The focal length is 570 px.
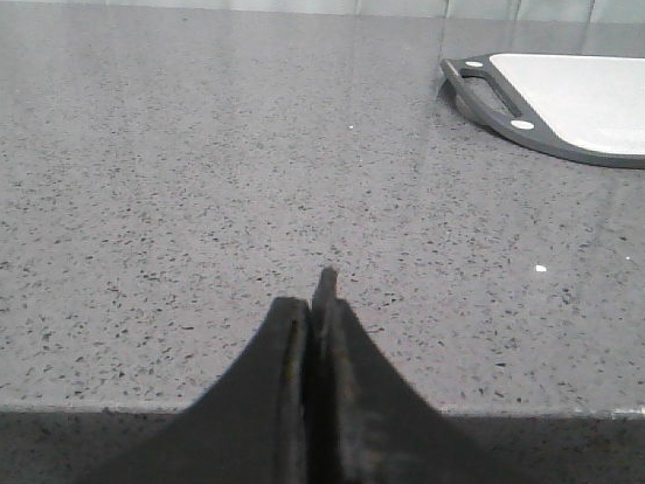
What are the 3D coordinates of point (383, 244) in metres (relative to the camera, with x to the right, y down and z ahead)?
(0.028, 0.001, 0.266)

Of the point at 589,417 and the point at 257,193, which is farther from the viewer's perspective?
the point at 257,193

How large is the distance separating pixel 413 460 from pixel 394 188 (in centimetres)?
25.8

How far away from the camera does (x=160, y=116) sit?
0.39 meters

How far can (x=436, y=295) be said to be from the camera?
0.776 ft

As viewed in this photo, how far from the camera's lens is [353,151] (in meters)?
0.36

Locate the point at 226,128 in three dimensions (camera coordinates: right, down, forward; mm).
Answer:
(-65, -77, 382)

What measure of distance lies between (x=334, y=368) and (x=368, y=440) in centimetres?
2.4

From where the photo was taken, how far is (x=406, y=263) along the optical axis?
10.00 inches

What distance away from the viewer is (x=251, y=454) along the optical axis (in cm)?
6.5

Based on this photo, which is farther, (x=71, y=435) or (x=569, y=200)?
(x=569, y=200)

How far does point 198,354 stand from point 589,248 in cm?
18.5

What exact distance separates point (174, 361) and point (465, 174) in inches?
8.12

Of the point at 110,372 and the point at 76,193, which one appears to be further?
the point at 76,193

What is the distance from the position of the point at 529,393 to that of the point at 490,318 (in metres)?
0.04

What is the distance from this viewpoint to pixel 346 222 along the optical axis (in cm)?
28.2

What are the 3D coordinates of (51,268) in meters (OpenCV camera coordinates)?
(-0.113, 0.011, 0.241)

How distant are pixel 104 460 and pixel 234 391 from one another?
0.437 ft

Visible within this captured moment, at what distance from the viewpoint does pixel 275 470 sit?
0.06 metres

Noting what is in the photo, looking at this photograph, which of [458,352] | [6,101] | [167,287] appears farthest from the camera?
[6,101]

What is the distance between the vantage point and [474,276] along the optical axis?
24.9 cm

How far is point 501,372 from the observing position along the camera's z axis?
202mm

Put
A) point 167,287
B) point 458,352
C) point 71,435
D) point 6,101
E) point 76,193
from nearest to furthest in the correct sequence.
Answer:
1. point 71,435
2. point 458,352
3. point 167,287
4. point 76,193
5. point 6,101
